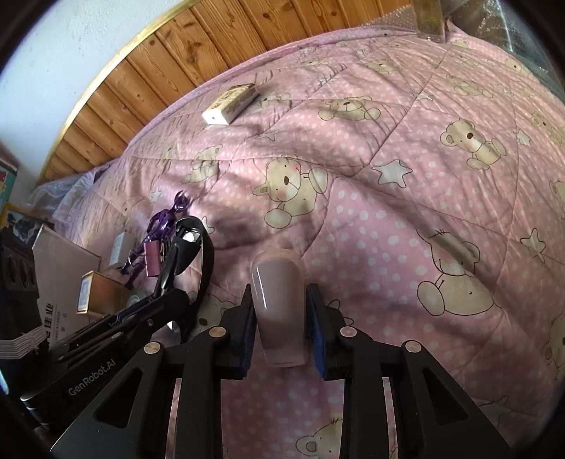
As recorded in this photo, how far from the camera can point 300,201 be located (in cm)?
15.4

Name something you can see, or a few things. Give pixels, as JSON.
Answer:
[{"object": "cardboard box", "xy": [60, 268]}]

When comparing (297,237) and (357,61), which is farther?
(357,61)

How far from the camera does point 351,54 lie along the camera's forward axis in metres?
0.263

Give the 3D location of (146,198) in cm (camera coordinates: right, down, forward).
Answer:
(-19.4, -4.5, 26.6)

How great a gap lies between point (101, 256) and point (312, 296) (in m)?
0.346

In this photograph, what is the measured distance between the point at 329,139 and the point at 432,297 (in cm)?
14.7

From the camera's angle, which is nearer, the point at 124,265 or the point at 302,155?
the point at 302,155

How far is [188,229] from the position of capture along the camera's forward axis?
0.155 metres

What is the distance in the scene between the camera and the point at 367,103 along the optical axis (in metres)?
0.185

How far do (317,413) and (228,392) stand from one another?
0.194 ft

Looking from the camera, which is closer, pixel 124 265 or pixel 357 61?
pixel 124 265

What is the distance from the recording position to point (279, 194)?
0.165 m

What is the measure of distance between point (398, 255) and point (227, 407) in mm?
140

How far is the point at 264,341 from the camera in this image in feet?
0.314

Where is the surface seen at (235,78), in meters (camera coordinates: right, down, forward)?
(-0.097, -0.321, 0.374)

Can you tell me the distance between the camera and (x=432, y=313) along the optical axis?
0.282ft

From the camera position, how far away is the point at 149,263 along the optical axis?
169 mm
